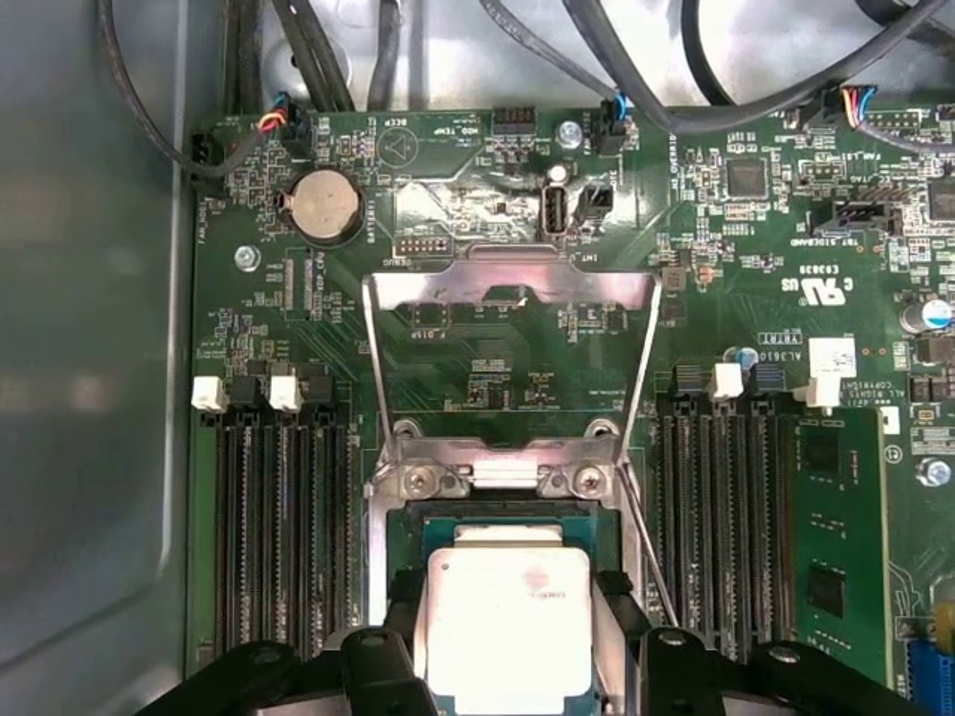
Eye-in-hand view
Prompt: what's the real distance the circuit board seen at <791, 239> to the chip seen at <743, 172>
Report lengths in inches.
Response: 0.9 in

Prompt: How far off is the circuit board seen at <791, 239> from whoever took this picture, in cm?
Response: 17.0 cm

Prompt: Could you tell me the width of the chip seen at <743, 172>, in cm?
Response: 1.1 cm

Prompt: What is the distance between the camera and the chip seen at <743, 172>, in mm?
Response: 171 mm

